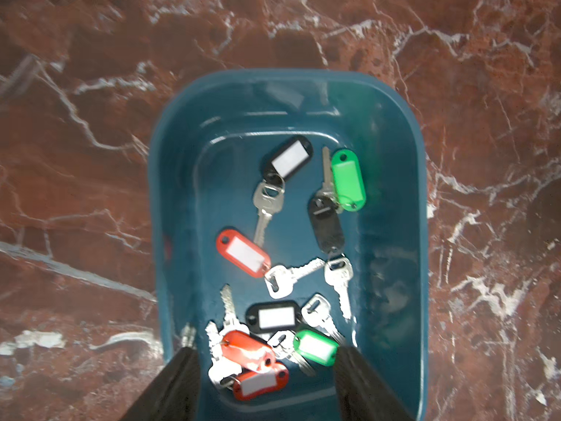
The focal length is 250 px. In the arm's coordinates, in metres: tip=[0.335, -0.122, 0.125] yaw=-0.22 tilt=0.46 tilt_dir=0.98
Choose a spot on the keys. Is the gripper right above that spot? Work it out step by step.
Keys: at (274, 317)
Going straight down, the gripper lands at: (242, 279)
Error right in the image ≈ 0.026 m
Error up in the image ≈ -0.031 m
Image right, in the arm's axes = (cos(yaw), sin(yaw)) = (cos(-0.22), sin(-0.22)) = (0.976, -0.218)
Image up, in the arm's axes = (-sin(yaw), cos(yaw)) = (0.218, 0.976)
Move = error right × image right + error up × image up = 0.026 × (0.976, -0.218) + (-0.031) × (0.218, 0.976) = (0.019, -0.036) m
New position = tip + move = (0.335, -0.122) + (0.019, -0.036) = (0.354, -0.158) m
Length of the move = √(0.019² + (-0.036)²) = 0.041 m
Lined up (within 0.02 m)? 0.041 ≥ 0.02, so no
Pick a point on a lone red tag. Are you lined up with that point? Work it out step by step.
Lone red tag: at (244, 257)
Going straight down, the gripper lands at: (242, 279)
Error right in the image ≈ 0.002 m
Error up in the image ≈ 0.018 m
Image right, in the arm's axes = (cos(yaw), sin(yaw)) = (cos(-0.22), sin(-0.22)) = (0.976, -0.218)
Image up, in the arm's axes = (-sin(yaw), cos(yaw)) = (0.218, 0.976)
Move = error right × image right + error up × image up = 0.002 × (0.976, -0.218) + 0.018 × (0.218, 0.976) = (0.006, 0.017) m
New position = tip + move = (0.335, -0.122) + (0.006, 0.017) = (0.341, -0.105) m
Length of the move = √(0.006² + 0.017²) = 0.018 m
Lined up (within 0.02 m)? 0.018 < 0.02, so yes
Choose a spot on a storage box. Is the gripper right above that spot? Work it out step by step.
Storage box: at (392, 213)
Going straight down, the gripper lands at: (242, 279)
Error right in the image ≈ 0.108 m
Error up in the image ≈ 0.051 m
Image right, in the arm's axes = (cos(yaw), sin(yaw)) = (cos(-0.22), sin(-0.22)) = (0.976, -0.218)
Image up, in the arm's axes = (-sin(yaw), cos(yaw)) = (0.218, 0.976)
Move = error right × image right + error up × image up = 0.108 × (0.976, -0.218) + 0.051 × (0.218, 0.976) = (0.117, 0.026) m
New position = tip + move = (0.335, -0.122) + (0.117, 0.026) = (0.452, -0.096) m
Length of the move = √(0.117² + 0.026²) = 0.120 m
Lined up (within 0.02 m)? 0.120 ≥ 0.02, so no
